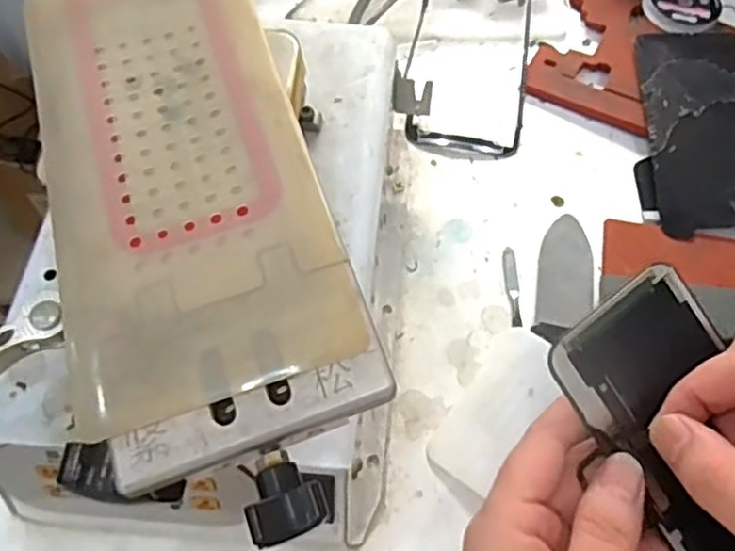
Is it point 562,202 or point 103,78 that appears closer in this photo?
point 103,78

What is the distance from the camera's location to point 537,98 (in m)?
0.418

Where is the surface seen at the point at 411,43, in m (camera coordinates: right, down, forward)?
(0.027, -0.145, 0.429)

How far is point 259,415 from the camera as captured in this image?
191 millimetres

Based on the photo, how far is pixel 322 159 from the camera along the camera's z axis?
0.301 m

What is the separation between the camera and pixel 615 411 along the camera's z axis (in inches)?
10.57

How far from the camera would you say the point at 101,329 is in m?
0.202

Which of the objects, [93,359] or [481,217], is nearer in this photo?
[93,359]

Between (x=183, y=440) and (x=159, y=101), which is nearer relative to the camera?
(x=183, y=440)

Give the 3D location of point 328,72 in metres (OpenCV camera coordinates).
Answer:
(-0.018, -0.095, 0.325)

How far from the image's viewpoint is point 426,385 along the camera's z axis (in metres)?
0.345

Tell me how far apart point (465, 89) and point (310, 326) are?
0.270 m

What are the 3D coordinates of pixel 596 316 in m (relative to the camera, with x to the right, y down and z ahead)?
(0.089, 0.016, 0.269)

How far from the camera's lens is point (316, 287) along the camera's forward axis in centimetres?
20.4

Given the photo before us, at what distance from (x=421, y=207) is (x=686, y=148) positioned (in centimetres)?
15.4

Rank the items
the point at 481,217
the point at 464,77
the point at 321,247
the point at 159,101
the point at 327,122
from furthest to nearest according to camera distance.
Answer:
the point at 464,77 > the point at 481,217 > the point at 327,122 > the point at 159,101 > the point at 321,247

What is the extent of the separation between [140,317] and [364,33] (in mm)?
194

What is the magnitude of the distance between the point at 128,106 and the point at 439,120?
0.724ft

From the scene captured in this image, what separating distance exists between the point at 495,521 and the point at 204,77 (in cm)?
18.3

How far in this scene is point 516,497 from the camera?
0.252m

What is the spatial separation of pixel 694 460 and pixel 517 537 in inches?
2.59

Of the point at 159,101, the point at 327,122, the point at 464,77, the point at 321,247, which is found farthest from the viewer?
the point at 464,77

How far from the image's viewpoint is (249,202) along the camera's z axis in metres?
0.215
